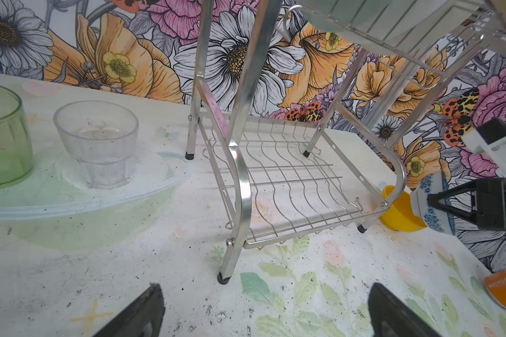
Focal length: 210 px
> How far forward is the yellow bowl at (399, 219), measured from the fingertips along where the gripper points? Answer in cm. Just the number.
28.9
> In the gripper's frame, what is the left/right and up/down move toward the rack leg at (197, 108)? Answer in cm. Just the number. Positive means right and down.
(-11.0, -3.0)
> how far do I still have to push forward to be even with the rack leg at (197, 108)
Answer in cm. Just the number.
29.3
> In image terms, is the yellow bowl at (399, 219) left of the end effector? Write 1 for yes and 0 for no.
0
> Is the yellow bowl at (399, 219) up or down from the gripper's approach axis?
down
